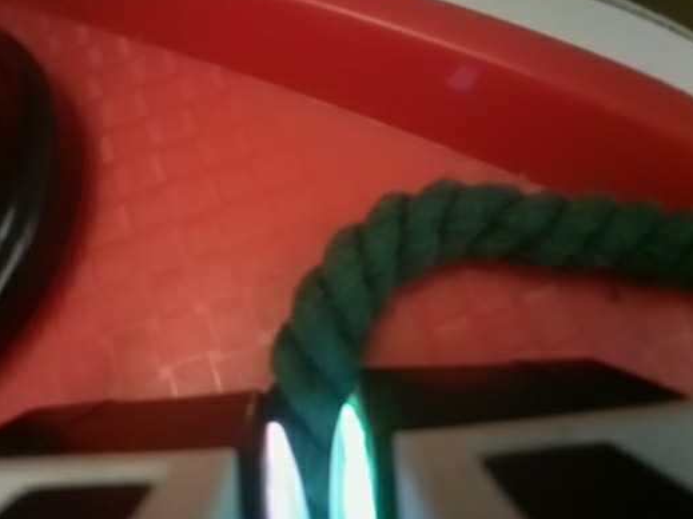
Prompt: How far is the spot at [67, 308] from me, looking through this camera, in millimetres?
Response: The camera is 70 millimetres from the spot at [67, 308].

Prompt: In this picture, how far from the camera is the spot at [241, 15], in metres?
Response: Estimated at 0.081 metres.

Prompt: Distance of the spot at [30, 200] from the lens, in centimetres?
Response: Depth: 6.5 centimetres.

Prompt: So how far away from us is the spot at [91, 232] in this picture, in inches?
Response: 3.0 inches from the camera.

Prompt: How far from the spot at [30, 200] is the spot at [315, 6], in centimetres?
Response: It's about 5.8 centimetres.

